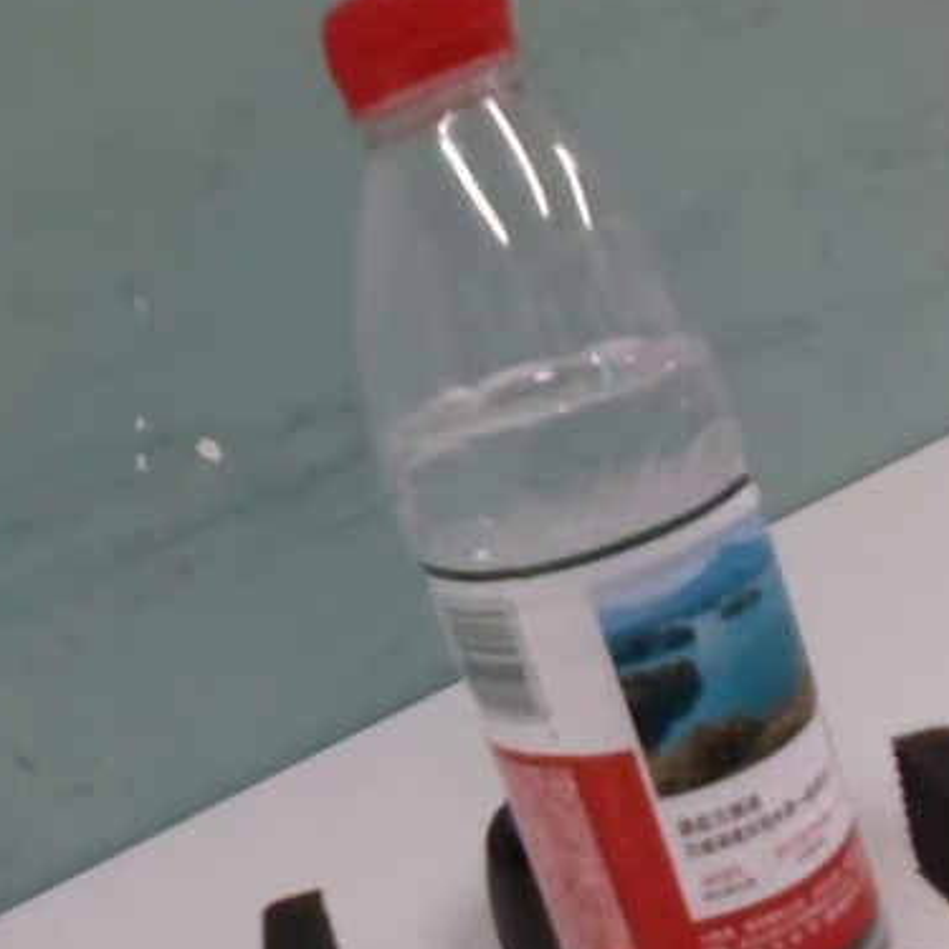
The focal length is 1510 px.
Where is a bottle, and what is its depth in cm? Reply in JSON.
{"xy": [555, 434], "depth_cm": 25.9}
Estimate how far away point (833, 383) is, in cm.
67.4
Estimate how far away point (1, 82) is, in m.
0.515
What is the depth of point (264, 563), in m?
0.570
